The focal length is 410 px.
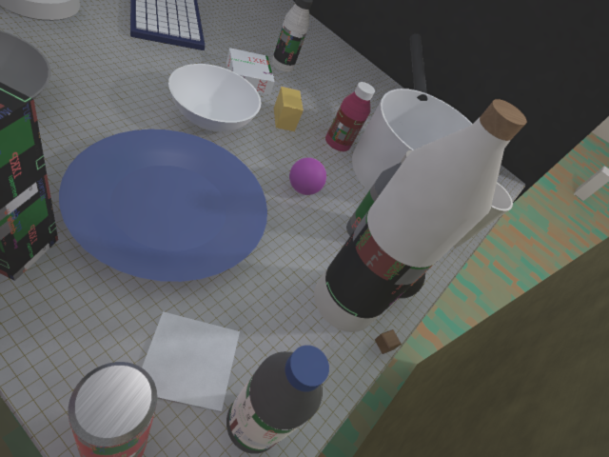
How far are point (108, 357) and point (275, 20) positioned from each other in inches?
33.10

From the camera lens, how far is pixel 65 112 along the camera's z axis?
1.888 ft

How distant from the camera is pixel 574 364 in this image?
574 millimetres

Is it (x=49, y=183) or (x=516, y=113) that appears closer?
(x=516, y=113)

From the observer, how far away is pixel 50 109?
571mm

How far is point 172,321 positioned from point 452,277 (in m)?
0.422

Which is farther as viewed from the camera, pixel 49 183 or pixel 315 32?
pixel 315 32

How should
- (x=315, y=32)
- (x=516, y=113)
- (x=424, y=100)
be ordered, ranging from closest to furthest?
(x=516, y=113)
(x=424, y=100)
(x=315, y=32)

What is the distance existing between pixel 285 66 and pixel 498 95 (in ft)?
1.458

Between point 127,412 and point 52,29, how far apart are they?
675 millimetres

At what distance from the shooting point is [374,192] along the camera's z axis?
55.8cm

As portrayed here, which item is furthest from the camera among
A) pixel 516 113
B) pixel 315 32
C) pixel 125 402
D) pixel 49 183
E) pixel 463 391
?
pixel 315 32

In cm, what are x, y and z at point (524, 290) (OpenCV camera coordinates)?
(97.9, 27.7, 182.8)

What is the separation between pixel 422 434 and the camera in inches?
33.14

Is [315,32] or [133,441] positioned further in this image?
[315,32]

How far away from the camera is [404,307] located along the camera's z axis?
1.878 ft

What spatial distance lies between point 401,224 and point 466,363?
737 mm

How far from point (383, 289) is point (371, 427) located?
0.942m

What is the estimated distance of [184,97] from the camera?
66.1 cm

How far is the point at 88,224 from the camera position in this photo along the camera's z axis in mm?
468

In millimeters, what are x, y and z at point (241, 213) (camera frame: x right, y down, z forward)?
(-86, -20, 560)

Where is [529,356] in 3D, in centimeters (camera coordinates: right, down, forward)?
(39.1, 22.2, 71.4)

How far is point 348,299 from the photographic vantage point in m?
0.469
